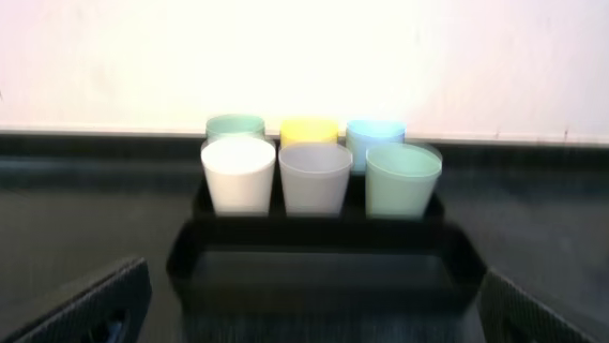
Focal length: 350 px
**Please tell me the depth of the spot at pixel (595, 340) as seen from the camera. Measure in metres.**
0.062 metres

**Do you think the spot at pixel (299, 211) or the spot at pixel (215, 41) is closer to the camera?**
the spot at pixel (299, 211)

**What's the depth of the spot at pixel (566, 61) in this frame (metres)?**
0.453 metres

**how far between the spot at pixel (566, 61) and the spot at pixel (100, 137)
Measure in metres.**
0.634 metres

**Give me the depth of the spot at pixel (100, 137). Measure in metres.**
0.482 metres

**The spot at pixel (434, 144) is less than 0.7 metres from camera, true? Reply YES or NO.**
YES

